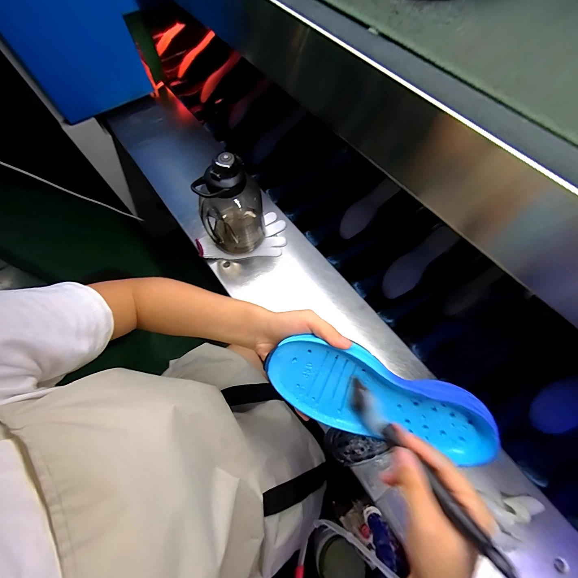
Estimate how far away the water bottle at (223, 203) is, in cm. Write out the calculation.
Edge pixels: (217, 154), (250, 252)
Real span ≈ 21.9 cm
Span in pixels = √((250 - 217)² + (252 - 154)²) = 103 px
Focal length ≈ 270 px
Distance = focal length · real span / span in pixels = 270 · 21.9 / 103 = 57.4 cm
